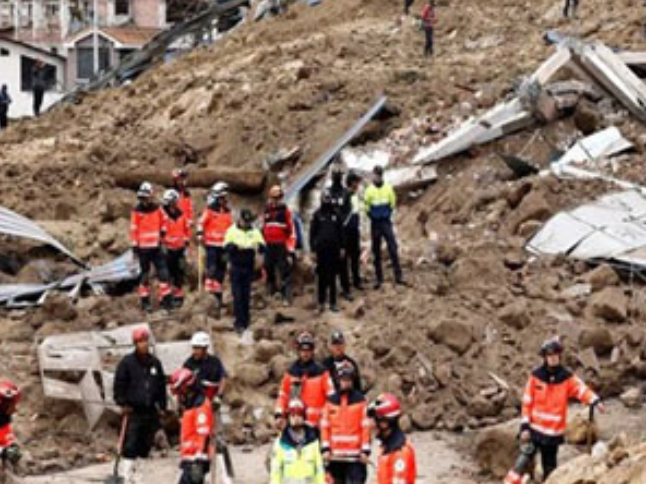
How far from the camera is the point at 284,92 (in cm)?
2956

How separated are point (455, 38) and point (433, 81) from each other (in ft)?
12.6

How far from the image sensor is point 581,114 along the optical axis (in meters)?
24.1

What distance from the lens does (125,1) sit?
54.3 meters

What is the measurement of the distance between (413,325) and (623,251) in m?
2.88

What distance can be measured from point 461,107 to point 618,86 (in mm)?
2750

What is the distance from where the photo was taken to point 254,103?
2985cm

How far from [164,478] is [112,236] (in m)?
8.93

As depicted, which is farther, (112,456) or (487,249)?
(487,249)

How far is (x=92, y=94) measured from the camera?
36.1m

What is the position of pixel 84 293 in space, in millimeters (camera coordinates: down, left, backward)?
(615, 2851, -21823)

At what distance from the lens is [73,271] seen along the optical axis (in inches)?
918

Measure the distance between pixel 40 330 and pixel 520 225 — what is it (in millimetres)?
5837

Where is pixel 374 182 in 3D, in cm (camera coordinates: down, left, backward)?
(-71, -61, -2151)

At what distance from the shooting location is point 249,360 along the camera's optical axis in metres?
18.5

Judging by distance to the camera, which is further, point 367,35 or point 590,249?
point 367,35

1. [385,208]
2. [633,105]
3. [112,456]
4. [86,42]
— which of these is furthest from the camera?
[86,42]

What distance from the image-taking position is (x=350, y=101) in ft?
92.8

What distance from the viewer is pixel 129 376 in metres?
15.1

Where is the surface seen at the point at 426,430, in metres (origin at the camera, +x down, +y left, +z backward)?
(1.86, -1.02, -17.80)

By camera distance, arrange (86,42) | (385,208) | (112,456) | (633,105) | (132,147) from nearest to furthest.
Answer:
1. (112,456)
2. (385,208)
3. (633,105)
4. (132,147)
5. (86,42)

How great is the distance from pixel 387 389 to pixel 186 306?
3350mm

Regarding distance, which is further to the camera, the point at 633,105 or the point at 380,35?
the point at 380,35
